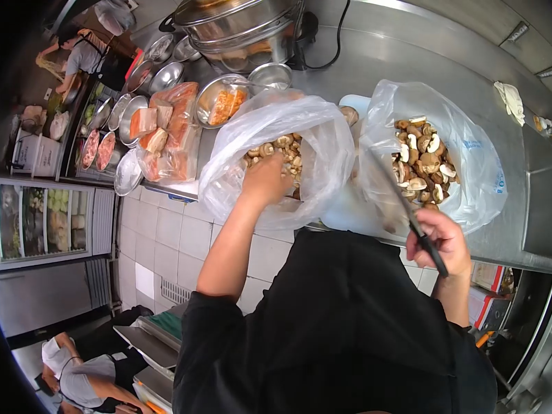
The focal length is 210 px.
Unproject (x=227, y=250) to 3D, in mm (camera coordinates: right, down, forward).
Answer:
(-86, 76, 363)

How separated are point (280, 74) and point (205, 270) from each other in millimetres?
488

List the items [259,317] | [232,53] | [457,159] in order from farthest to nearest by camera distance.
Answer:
[232,53] > [457,159] > [259,317]

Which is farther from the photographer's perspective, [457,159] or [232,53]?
[232,53]

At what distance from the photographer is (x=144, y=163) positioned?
500 millimetres

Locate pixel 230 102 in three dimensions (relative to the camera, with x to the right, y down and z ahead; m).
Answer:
(-0.129, -0.276, 0.507)

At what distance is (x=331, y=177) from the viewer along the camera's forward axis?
0.39 m

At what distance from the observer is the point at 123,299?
1911 millimetres

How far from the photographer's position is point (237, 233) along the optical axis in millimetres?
369

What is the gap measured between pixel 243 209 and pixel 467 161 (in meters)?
0.43

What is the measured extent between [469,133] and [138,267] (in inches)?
100.41

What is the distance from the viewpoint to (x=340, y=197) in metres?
0.45

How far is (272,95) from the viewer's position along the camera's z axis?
1.355ft

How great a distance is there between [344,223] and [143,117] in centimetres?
55.1

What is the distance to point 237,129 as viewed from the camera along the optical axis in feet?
1.08

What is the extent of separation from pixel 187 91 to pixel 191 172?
242mm

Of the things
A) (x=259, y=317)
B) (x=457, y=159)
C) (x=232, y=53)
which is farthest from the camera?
(x=232, y=53)

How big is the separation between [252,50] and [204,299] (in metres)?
0.56

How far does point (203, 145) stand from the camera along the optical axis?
1.950 feet

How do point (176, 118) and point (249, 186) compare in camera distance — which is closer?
point (249, 186)

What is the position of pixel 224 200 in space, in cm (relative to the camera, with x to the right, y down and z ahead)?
(-11.0, -1.4, 44.2)

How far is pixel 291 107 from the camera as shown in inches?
12.76
